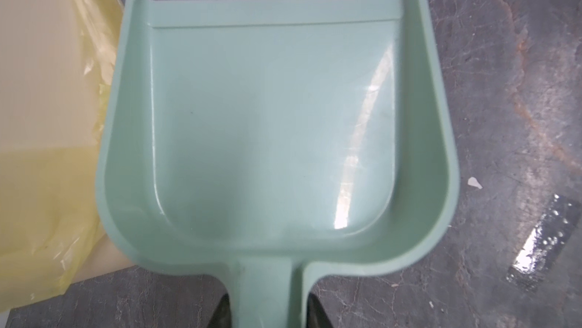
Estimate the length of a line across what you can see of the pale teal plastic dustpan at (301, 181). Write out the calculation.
Physical size ≈ 13.3 cm
Endpoints: (96, 188), (457, 176)
Size in the image = √((457 − 96)² + (188 − 176)²) = 361 px
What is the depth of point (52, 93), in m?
0.111
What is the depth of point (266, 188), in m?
0.119
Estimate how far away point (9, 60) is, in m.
0.099
